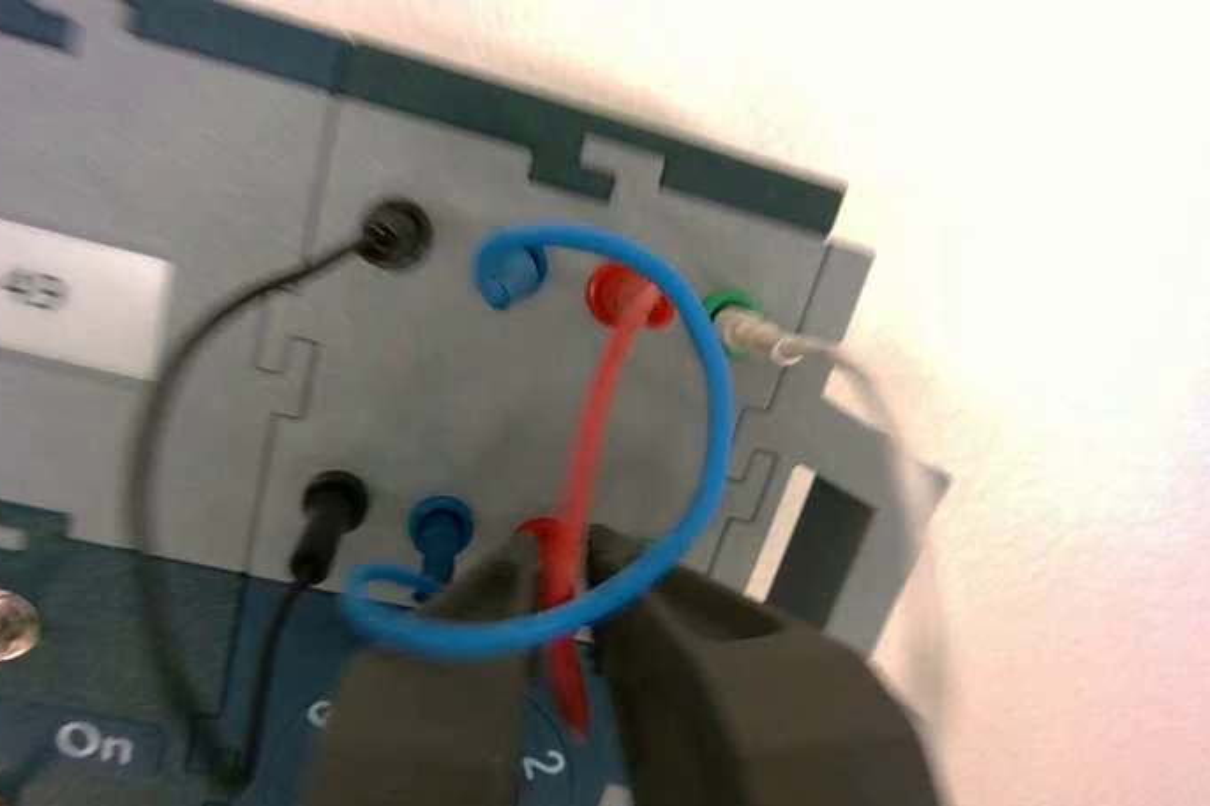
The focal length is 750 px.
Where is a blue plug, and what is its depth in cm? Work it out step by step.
Location: (443, 515)
Opposite edges: (421, 564), (455, 498)
Size in pixels = √((455 - 421)² + (564 - 498)²) = 74 px
True size ≈ 1.6 cm
Depth = focal length × true size / size in pixels = 750 × 1.6 / 74 = 16.2 cm
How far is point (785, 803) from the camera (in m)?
0.070
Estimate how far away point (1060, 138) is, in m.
0.231
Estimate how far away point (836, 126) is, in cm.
22.5
